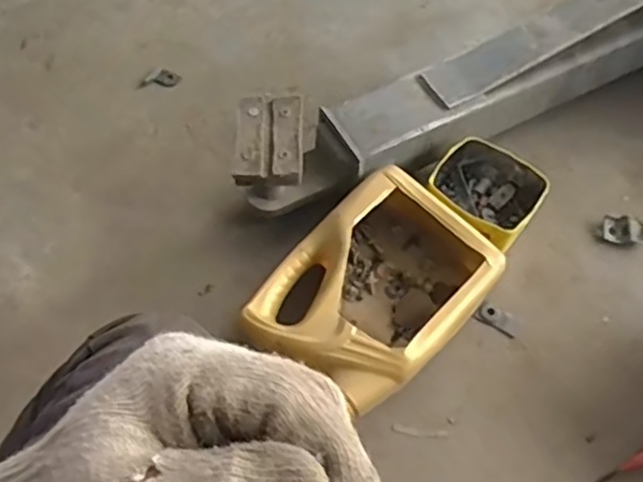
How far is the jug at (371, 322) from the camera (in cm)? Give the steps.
Endpoints: (405, 171), (252, 346)
Real size ≈ 29.0 cm
Size in pixels = √((405 - 252)² + (346 - 171)²) = 232 px
Focal length ≈ 660 px
Depth = focal length · real size / size in pixels = 660 · 29.0 / 232 = 82.5 cm
